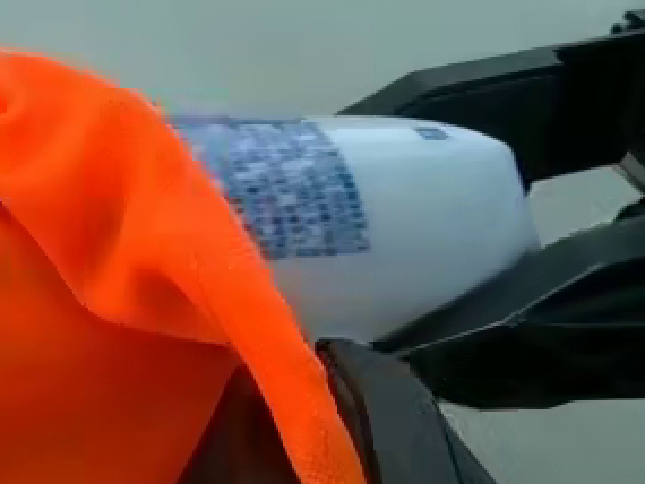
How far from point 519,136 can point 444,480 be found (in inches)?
3.98

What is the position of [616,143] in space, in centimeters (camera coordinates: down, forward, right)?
(-1.8, 17.2, 5.4)

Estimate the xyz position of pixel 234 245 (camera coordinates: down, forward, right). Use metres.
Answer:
(0.000, 0.081, -0.008)

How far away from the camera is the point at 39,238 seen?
8.5cm

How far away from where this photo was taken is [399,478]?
0.222ft

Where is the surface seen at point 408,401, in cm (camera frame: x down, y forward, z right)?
(1.3, 7.5, 0.7)

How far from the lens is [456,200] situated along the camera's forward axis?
0.121 metres

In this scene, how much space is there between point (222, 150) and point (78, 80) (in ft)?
0.062

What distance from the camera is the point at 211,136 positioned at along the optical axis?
10.5cm

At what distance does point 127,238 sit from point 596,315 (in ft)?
0.222

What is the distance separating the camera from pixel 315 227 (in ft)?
0.349

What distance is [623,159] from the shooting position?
0.576 feet

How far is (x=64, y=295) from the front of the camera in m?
0.091

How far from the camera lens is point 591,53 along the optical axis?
16.1 cm

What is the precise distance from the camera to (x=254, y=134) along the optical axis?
11.0 cm
